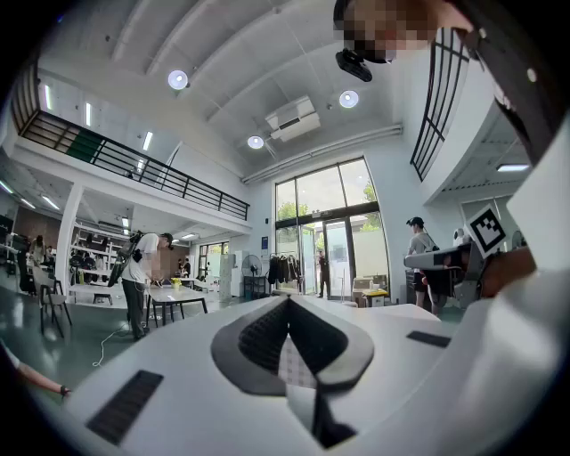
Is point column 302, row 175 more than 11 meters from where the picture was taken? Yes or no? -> no
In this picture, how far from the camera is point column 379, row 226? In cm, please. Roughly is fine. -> 345 centimeters
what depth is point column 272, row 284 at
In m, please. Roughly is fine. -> 4.35 meters
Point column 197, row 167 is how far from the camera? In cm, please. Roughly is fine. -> 400 centimeters
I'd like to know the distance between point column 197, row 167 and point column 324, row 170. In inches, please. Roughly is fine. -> 182 inches
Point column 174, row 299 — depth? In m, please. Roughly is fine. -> 1.25 meters
